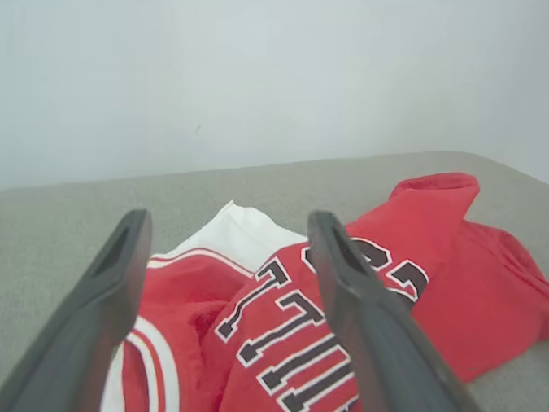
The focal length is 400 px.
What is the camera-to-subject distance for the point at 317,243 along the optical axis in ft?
0.338

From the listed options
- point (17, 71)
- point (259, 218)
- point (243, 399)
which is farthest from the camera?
point (17, 71)

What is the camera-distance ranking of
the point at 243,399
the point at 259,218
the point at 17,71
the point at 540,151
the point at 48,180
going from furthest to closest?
the point at 540,151 → the point at 48,180 → the point at 17,71 → the point at 259,218 → the point at 243,399

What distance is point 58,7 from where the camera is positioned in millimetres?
500

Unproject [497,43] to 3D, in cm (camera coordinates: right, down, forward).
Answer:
(48.8, -35.8, 93.3)

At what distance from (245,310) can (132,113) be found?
18.68 inches

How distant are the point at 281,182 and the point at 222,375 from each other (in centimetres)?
33.2

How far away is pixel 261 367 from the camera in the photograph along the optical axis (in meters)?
0.209

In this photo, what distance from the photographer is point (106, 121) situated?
59.5cm

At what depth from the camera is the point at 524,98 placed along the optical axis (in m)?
1.059

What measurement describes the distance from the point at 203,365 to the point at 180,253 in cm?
10.5

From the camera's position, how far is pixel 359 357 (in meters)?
0.078

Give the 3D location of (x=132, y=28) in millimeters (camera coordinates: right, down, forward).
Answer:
(-208, -265, 560)

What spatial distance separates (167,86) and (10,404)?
62.4 centimetres

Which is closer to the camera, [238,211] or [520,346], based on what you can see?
[520,346]

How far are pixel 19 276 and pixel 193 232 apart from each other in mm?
155

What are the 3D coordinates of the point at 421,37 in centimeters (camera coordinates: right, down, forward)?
(29.0, -33.6, 82.6)

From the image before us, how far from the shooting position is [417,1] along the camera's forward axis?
0.786m

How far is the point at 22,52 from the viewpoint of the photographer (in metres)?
0.499

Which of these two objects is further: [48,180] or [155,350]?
[48,180]

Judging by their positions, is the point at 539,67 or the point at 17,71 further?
the point at 539,67

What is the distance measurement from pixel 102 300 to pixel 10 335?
0.221m

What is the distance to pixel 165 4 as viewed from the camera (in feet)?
1.867
